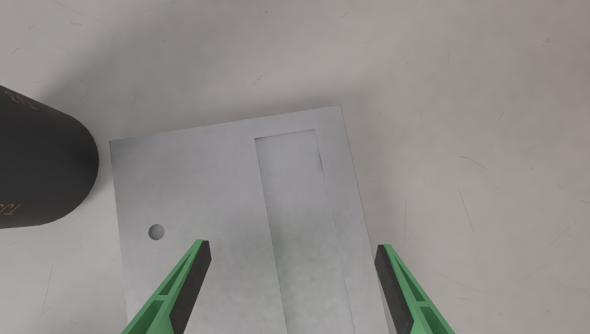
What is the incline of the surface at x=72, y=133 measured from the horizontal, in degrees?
90
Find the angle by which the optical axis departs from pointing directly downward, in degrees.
9
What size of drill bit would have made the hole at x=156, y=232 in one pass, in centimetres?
0.8
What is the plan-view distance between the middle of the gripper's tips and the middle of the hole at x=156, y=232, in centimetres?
7.0
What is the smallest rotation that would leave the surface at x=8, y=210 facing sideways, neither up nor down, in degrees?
0
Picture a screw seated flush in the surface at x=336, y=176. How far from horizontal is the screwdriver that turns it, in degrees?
90
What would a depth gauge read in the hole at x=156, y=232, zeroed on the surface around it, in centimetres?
0.4
